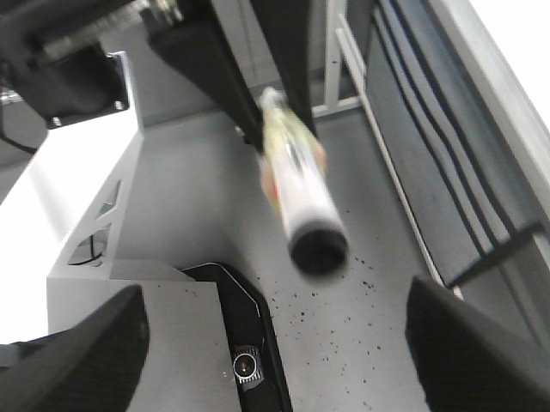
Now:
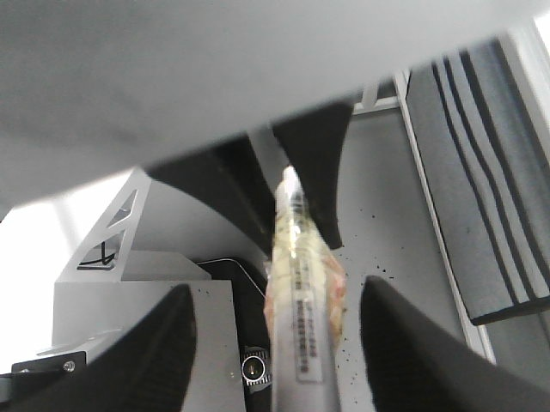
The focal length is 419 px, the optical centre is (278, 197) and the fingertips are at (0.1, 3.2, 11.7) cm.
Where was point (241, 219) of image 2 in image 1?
[235, 108]
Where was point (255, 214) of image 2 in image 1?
[247, 103]
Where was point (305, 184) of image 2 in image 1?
[283, 71]
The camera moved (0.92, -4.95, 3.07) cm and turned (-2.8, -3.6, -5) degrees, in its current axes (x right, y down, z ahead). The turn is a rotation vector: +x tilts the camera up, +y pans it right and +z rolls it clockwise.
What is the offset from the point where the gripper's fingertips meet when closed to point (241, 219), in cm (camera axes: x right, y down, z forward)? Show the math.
Match in image 1: (235, 108)
Lens distortion: small
Corrected for the turn = (235, 108) rotated by (2.8, 3.6, 5) degrees = (270, 84)
Parallax in y = 84 - 219 = -135 px
Pixels from centre = 84 - 197 = -113 px
Depth = (focal length * move down - pixels from centre * move ahead) / parallax = (419 * (-4.95) - (-113) * 3.07) / (-135) = (-2074.05 - (-346.91)) / (-135) = -1727.14 / (-135) = 12.8 cm
Right of the camera = (x - centre x) * depth / focal length = (241 - 278) * 12.8 / 419 = -1.1 cm
Down from the camera = (y - centre y) * depth / focal length = (219 - 197) * 12.8 / 419 = 0.7 cm
Offset = (right, down, depth) - fingertips = (-1.1, 0.7, 12.8) - (0.1, 3.2, 11.7) = (-1.2, -2.5, 1.1) cm
Between the fingers? no
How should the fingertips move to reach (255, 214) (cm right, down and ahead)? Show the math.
Match in image 1: (247, 103)
Lens distortion: small
Corrected for the turn = (247, 103) rotated by (2.8, 3.6, 5) degrees = (282, 80)
Parallax in y = 80 - 214 = -134 px
Pixels from centre = 80 - 197 = -117 px
Depth = (focal length * move down - pixels from centre * move ahead) / parallax = (419 * (-4.95) - (-117) * 3.07) / (-134) = (-2074.05 - (-359.19)) / (-134) = -1714.86 / (-134) = 12.8 cm
Right of the camera = (x - centre x) * depth / focal length = (255 - 278) * 12.8 / 419 = -0.7 cm
Down from the camera = (y - centre y) * depth / focal length = (214 - 197) * 12.8 / 419 = 0.5 cm
Offset = (right, down, depth) - fingertips = (-0.7, 0.5, 12.8) - (0.1, 3.2, 11.7) = (-0.8, -2.7, 1.1) cm
Between the fingers? no
